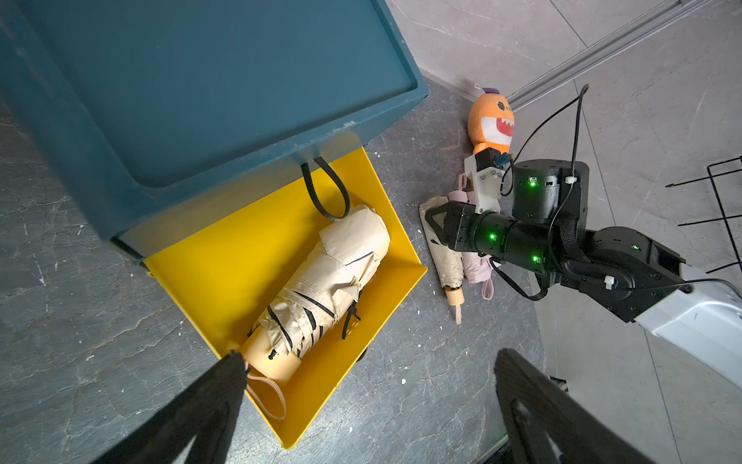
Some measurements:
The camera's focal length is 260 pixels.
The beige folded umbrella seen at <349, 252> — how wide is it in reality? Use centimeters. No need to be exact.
~6 cm

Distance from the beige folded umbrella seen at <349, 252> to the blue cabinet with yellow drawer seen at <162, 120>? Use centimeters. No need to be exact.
~17 cm

